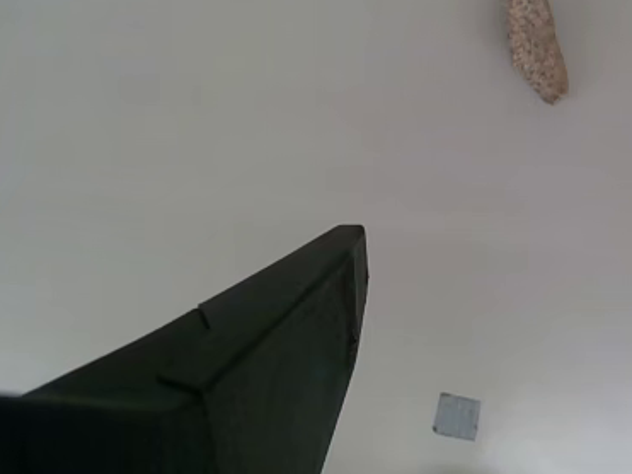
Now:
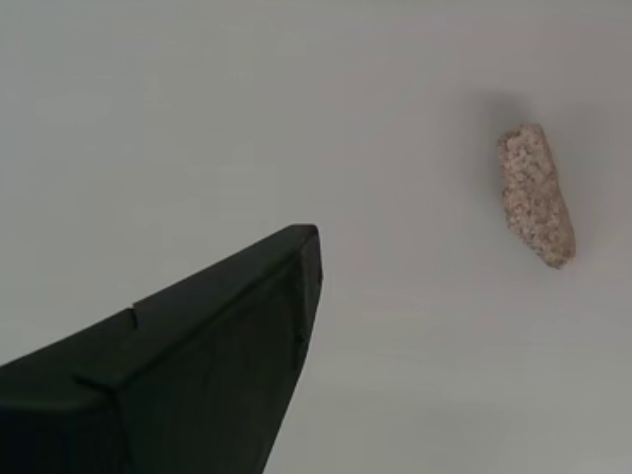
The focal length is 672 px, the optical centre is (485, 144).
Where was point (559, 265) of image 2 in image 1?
[554, 100]
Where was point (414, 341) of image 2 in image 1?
[432, 164]
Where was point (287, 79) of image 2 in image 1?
out of view
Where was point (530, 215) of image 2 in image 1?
[530, 54]
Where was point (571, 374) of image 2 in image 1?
[562, 193]
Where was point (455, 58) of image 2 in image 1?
out of view
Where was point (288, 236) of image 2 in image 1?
on the gripper
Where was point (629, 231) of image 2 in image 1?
[615, 75]
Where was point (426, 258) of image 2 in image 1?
[442, 95]
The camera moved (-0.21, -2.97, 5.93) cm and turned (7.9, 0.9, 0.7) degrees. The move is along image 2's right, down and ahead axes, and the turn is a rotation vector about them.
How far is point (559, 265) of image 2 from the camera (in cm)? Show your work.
Same point in image 1: (554, 100)
Lens distortion: small
With the camera's turn undone = (554, 100) rotated by (-7.9, -0.9, -0.7) degrees = (543, 192)
Parallax in y = 192 - 265 = -73 px
Pixels from centre = 192 - 144 = 48 px
Depth = (focal length * move down - pixels from centre * move ahead) / parallax = (672 * (-2.97) - 48 * 5.93) / (-73) = (-1995.84 - 284.64) / (-73) = -2280.48 / (-73) = 31.2 cm
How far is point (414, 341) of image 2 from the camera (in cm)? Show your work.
Same point in image 1: (432, 164)
Lens distortion: small
With the camera's turn undone = (432, 164) rotated by (-7.9, -0.9, -0.7) degrees = (421, 259)
Parallax in y = 259 - 341 = -82 px
Pixels from centre = 259 - 144 = 115 px
Depth = (focal length * move down - pixels from centre * move ahead) / parallax = (672 * (-2.97) - 115 * 5.93) / (-82) = (-1995.84 - 681.95) / (-82) = -2677.79 / (-82) = 32.7 cm
